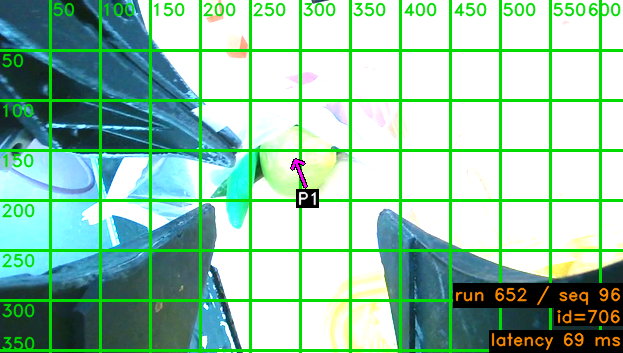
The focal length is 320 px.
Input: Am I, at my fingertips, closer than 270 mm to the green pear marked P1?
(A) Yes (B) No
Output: A
